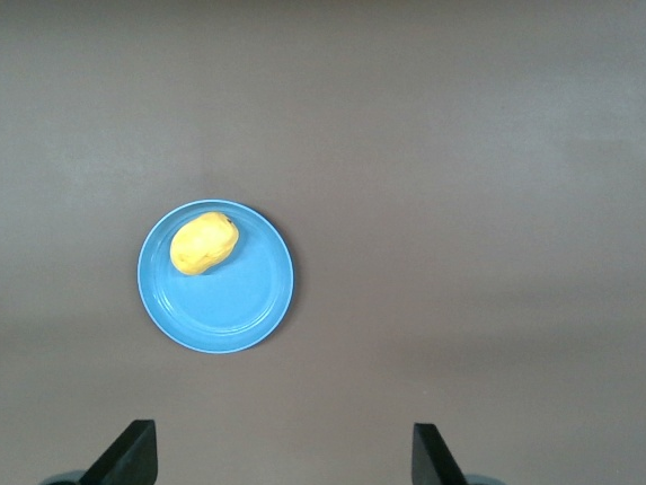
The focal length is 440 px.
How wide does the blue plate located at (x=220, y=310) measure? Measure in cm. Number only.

20.1

